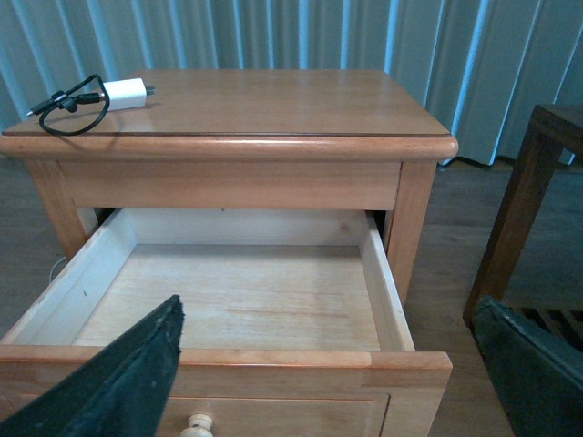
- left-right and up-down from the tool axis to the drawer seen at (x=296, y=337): left 0.4 cm / down 24.0 cm
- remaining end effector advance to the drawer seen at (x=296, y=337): 20.7 cm
